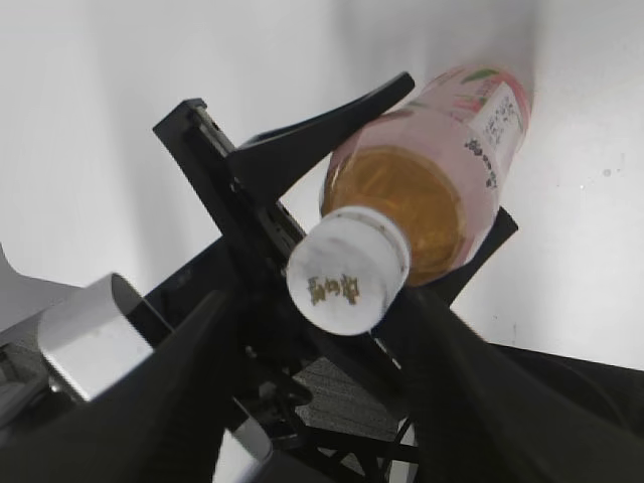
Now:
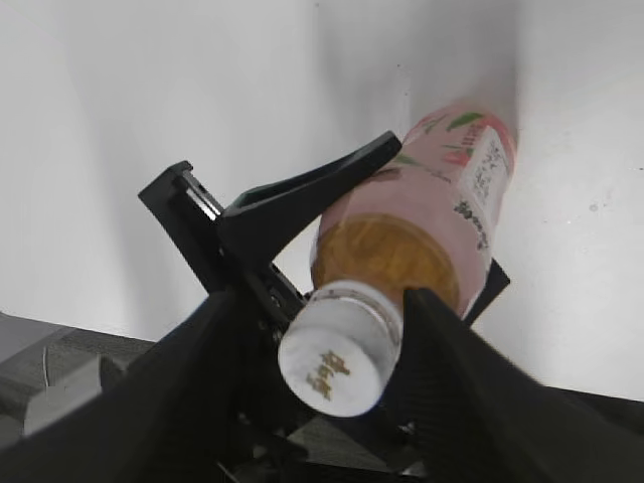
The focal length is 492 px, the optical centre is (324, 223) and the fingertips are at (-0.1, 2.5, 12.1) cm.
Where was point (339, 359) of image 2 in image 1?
[345, 273]
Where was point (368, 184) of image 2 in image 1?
[380, 122]
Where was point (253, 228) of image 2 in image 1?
[264, 163]
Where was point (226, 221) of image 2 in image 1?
[238, 155]
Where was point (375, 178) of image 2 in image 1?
[387, 117]
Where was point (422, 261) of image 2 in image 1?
[430, 193]
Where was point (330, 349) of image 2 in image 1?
[337, 262]
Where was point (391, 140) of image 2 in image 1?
[405, 77]
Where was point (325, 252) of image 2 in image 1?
[336, 181]
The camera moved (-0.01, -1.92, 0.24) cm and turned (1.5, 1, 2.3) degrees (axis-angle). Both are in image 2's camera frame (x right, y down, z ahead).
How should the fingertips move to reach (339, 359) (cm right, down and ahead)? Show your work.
Match in image 1: (345, 273)
Lens distortion: small
Corrected for the turn = (345, 273) rotated by (-1.5, -1, -2.3) degrees = (339, 285)
Shift in y = 285 − 359 = -74 px
Pixels from centre = 285 − 223 = 62 px
Depth = (focal length × move down − pixels from centre × move ahead) ÷ shift = (492 × (-1.92) − 62 × 0.24) ÷ (-74) = (-944.64 − 14.88) ÷ (-74) = -959.52 ÷ (-74) = 13.0 cm
Right of the camera = (x − centre x) × depth ÷ focal length = (339 − 324) × 13.0 ÷ 492 = 0.4 cm
Down from the camera = (y − centre y) × depth ÷ focal length = (359 − 223) × 13.0 ÷ 492 = 3.6 cm
Offset = (right, down, depth) − fingertips = (0.4, 3.6, 13.0) − (-0.1, 2.5, 12.1) = (0.5, 1.1, 0.9) cm
Would the fingertips close on that exact spot? maybe
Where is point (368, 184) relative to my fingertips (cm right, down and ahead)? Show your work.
Match in image 1: (380, 122)
Lens distortion: small
Corrected for the turn = (380, 122) rotated by (-1.5, -1, -2.3) degrees = (367, 134)
Shift in y = 134 − 184 = -50 px
Pixels from centre = 134 − 223 = -89 px
Depth = (focal length × move down − pixels from centre × move ahead) ÷ shift = (492 × (-1.92) − (-89) × 0.24) ÷ (-50) = (-944.64 − (-21.36)) ÷ (-50) = -923.28 ÷ (-50) = 18.5 cm
Right of the camera = (x − centre x) × depth ÷ focal length = (368 − 324) × 18.5 ÷ 492 = 1.7 cm
Down from the camera = (y − centre y) × depth ÷ focal length = (184 − 223) × 18.5 ÷ 492 = -1.5 cm
Offset = (right, down, depth) − fingertips = (1.7, -1.5, 18.5) − (-0.1, 2.5, 12.1) = (1.8, -4.0, 6.4) cm
Would the fingertips close on that exact spot? no
